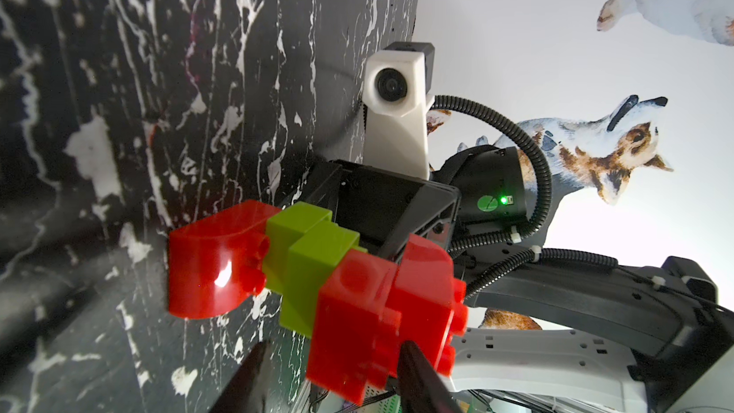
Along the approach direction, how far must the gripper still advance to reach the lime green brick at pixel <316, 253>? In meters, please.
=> around 0.024 meters
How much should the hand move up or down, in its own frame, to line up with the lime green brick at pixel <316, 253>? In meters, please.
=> up: 0.020 meters
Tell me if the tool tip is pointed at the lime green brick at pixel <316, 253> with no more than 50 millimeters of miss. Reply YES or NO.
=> YES
